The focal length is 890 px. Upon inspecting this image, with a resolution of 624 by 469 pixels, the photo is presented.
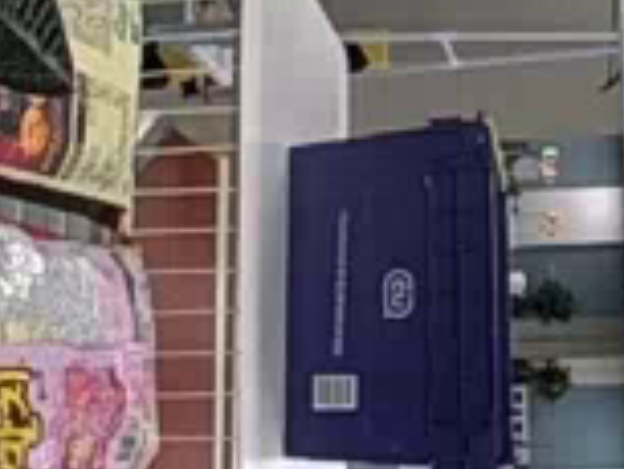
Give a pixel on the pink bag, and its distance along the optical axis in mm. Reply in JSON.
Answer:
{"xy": [10, 369], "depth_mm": 405}

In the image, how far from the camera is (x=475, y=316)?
1.27m

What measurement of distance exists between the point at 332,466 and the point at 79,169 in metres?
1.10

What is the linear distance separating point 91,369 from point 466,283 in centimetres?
89.2

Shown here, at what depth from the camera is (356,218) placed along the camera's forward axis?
4.511 feet

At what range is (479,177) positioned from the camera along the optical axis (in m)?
1.31

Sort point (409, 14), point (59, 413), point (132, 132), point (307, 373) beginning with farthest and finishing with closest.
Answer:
point (409, 14) > point (307, 373) > point (132, 132) > point (59, 413)

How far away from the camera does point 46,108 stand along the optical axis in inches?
18.70

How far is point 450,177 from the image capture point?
4.370 feet

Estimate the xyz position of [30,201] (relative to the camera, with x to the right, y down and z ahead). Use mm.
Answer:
(-153, -17, 515)

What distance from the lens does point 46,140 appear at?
1.570 feet

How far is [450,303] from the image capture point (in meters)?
1.29

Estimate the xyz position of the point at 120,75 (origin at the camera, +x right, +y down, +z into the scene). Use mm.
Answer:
(-110, -92, 547)

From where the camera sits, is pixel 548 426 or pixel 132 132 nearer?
pixel 132 132

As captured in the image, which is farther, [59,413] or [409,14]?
[409,14]

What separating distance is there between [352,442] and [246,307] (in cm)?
26.1

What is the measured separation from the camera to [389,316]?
4.331 feet

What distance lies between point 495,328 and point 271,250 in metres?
0.35
